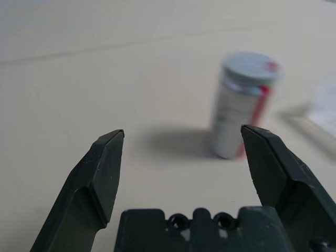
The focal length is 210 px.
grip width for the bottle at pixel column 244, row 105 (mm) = 45
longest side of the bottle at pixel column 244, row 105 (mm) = 115
